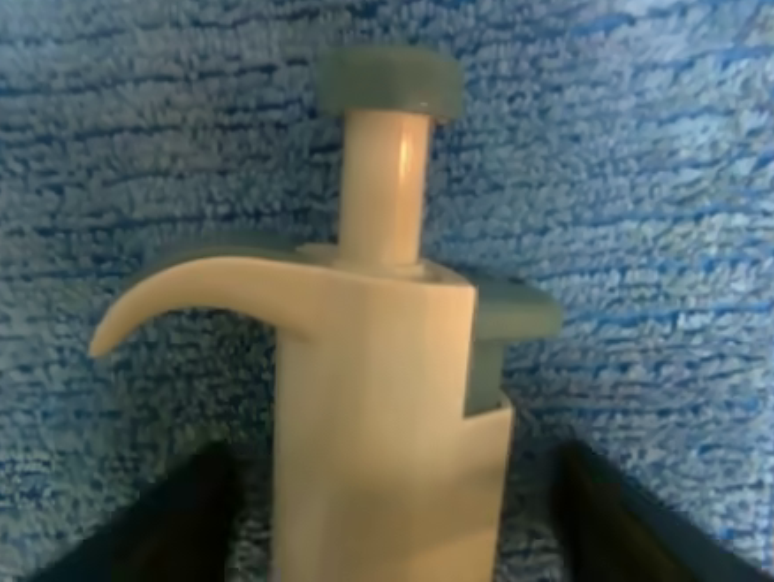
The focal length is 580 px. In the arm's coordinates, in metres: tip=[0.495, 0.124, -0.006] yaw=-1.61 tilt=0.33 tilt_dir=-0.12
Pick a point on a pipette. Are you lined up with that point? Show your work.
Pipette: at (386, 423)
Where the gripper would land: (383, 478)
Gap right in the picture ~ 0.001 m
Gap up in the picture ~ 0.021 m
Picture right, in the arm's axes = (cos(yaw), sin(yaw)) = (cos(-1.61), sin(-1.61)) = (-0.039, -0.999)
Picture up, in the arm's axes = (-sin(yaw), cos(yaw)) = (0.999, -0.039)
Move = gap right * picture right + gap up * picture up = 0.001 * (-0.039, -0.999) + 0.021 * (0.999, -0.039) = (0.021, -0.002) m
Target = tip + move = (0.495, 0.124) + (0.021, -0.002) = (0.516, 0.122) m
Length of the move = sqrt(0.021**2 + (-0.002)**2) = 0.021 m
Lined up (within 0.02 m)? 0.021 >= 0.02, so no
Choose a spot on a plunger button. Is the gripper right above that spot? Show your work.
Plunger button: at (389, 82)
Where the gripper would land: (383, 478)
Gap right in the picture ~ 0.002 m
Gap up in the picture ~ 0.060 m
Picture right, in the arm's axes = (cos(yaw), sin(yaw)) = (cos(-1.61), sin(-1.61)) = (-0.039, -0.999)
Picture up, in the arm's axes = (-sin(yaw), cos(yaw)) = (0.999, -0.039)
Move = gap right * picture right + gap up * picture up = 0.002 * (-0.039, -0.999) + 0.060 * (0.999, -0.039) = (0.060, -0.004) m
Target = tip + move = (0.495, 0.124) + (0.060, -0.004) = (0.555, 0.120) m
Length of the move = sqrt(0.060**2 + (-0.004)**2) = 0.060 m
Lined up (within 0.02 m)? 0.060 >= 0.02, so no
